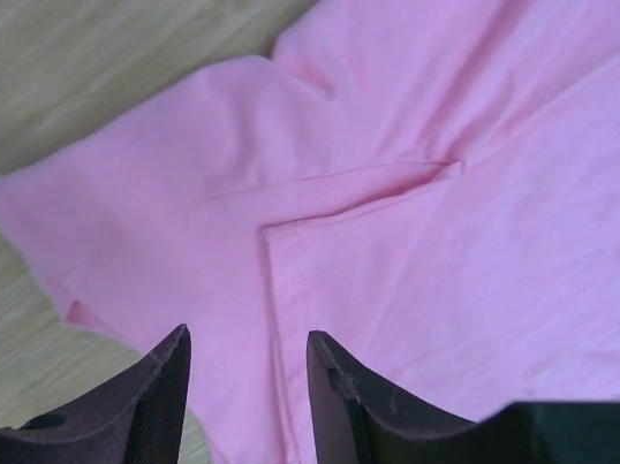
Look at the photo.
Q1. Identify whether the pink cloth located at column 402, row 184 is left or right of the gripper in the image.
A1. right

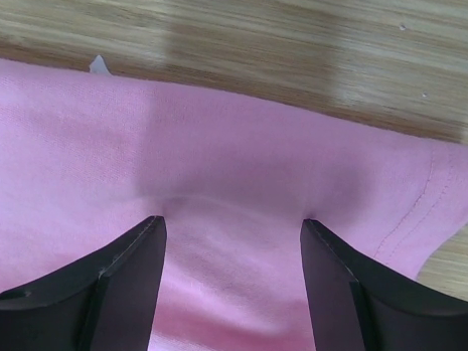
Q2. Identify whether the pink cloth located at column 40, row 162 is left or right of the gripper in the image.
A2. left

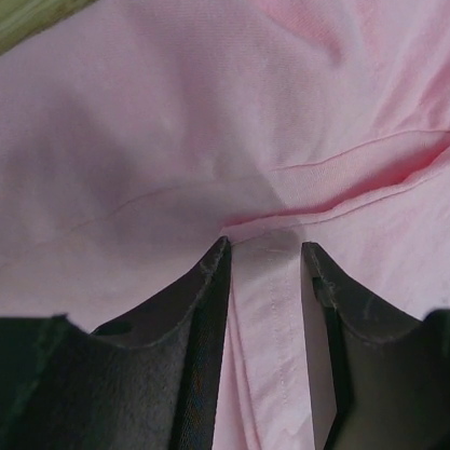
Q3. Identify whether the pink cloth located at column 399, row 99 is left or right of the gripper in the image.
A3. right

